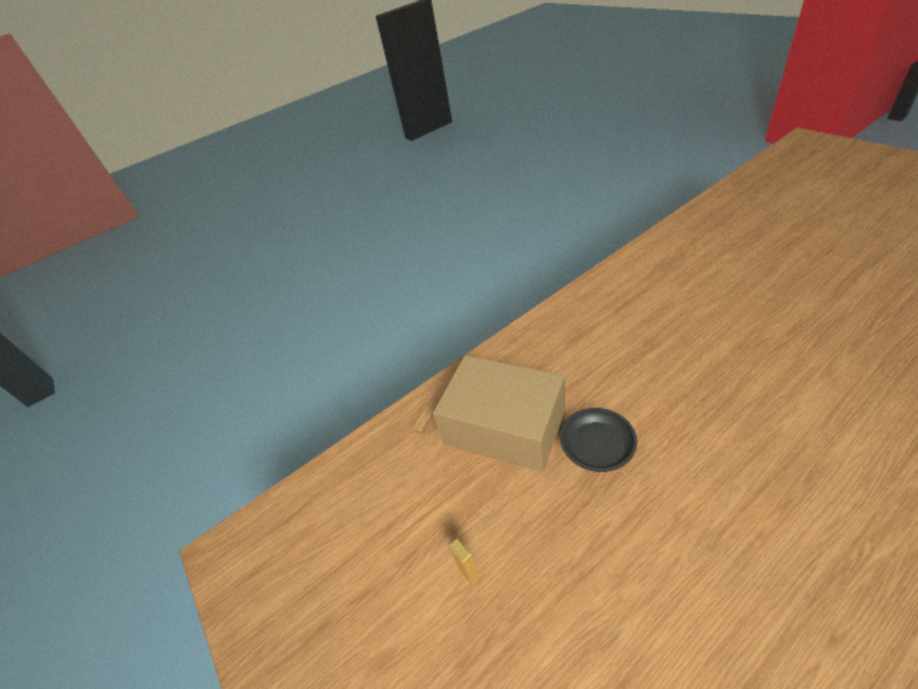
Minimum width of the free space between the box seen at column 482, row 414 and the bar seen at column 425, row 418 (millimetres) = 32
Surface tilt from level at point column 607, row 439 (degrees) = 0
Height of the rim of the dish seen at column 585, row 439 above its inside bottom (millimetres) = 14
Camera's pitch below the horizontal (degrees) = 44
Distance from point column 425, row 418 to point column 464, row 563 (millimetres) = 242
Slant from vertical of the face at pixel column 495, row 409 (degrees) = 90
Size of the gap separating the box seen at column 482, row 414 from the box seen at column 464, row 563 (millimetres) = 138
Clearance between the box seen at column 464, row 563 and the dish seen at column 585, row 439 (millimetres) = 179
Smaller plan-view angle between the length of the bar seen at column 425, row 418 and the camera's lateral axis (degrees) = 66
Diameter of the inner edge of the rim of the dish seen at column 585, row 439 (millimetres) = 89
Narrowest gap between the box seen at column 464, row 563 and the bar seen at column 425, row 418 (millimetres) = 190
